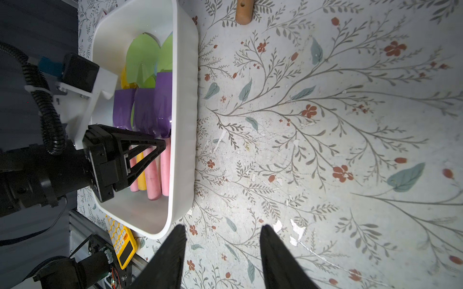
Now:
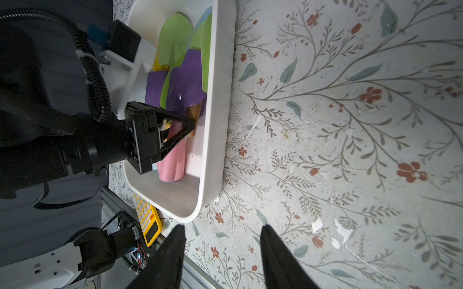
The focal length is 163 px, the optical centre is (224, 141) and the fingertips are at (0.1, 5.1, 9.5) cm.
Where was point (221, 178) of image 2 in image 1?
[193, 190]
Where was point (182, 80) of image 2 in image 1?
[154, 98]
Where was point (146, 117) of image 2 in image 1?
[105, 147]
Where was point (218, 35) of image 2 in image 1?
[179, 60]
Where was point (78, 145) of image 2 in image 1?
[29, 180]
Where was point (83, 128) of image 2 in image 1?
[35, 161]
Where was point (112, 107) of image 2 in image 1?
[69, 136]
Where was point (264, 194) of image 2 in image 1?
[232, 202]
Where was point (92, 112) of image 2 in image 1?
[46, 144]
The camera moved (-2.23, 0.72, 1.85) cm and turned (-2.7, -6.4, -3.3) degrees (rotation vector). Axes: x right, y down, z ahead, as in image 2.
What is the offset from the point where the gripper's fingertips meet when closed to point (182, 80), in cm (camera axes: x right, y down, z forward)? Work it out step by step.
Same point in image 1: (154, 98)
Lens distortion: small
Without the rotation = (154, 98) rotated by (2.7, 6.4, 3.3) degrees = (177, 88)
Disparity in y = 88 - 80 = 8 px, too small to triangulate
Depth ≈ 27.1 cm
Right of the camera ≈ -6.9 cm
Down from the camera ≈ -9.6 cm
Offset = (right, down, depth) - fingertips = (-6.9, -9.6, 27.1) - (0.1, 5.1, 9.5) = (-7.0, -14.7, 17.6) cm
If I closed now, would that point be between the fingertips? no
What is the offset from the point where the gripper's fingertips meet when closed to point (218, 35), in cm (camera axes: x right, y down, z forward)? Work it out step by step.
Same point in image 1: (179, 60)
Lens distortion: small
Without the rotation = (179, 60) rotated by (2.7, 6.4, 3.3) degrees = (202, 50)
Disparity in x = 202 - 218 = -16 px
Pixels from centre = 202 - 224 = -22 px
Depth = (focal length × move right - pixels from centre × move ahead) / disparity = (163 × (-2.23) - (-22) × 1.85) / (-16) = (-363.49 - (-40.7)) / (-16) = -322.79 / (-16) = 20.2 cm
Right of the camera ≈ -0.7 cm
Down from the camera ≈ -12.4 cm
Offset = (right, down, depth) - fingertips = (-0.7, -12.4, 20.2) - (0.1, 5.1, 9.5) = (-0.8, -17.5, 10.7) cm
If I closed now, would that point be between the fingertips? no
